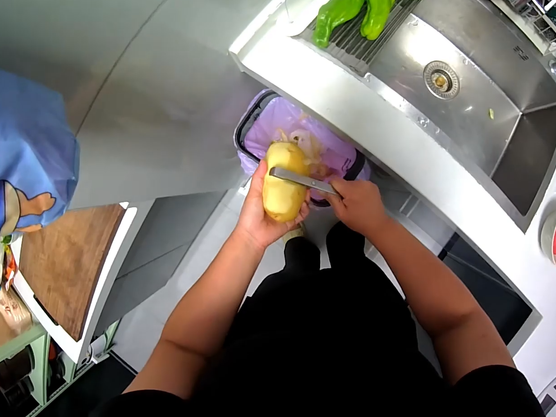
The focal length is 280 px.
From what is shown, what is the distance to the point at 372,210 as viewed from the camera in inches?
15.06

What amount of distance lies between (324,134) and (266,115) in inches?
5.35

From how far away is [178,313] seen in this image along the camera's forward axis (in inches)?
13.21

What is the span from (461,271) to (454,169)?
2.737 feet

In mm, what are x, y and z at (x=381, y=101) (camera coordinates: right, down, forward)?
(170, -177, 412)

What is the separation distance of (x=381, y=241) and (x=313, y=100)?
0.25m

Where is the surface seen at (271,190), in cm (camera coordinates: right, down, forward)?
(-0.8, -2.4, 37.7)

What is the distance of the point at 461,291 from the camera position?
11.44 inches

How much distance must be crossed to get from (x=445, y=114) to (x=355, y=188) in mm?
441

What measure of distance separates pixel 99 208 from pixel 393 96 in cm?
58.0

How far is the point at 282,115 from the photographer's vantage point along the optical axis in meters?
0.61

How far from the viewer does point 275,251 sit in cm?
125.4

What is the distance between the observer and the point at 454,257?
1.03 meters

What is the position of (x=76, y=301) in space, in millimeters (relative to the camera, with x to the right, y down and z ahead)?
(-492, 228, 516)

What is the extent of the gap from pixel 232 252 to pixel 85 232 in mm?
358

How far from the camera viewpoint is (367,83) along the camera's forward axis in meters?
0.41

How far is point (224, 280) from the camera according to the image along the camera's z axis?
1.159 ft

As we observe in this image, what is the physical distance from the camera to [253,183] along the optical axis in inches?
15.24
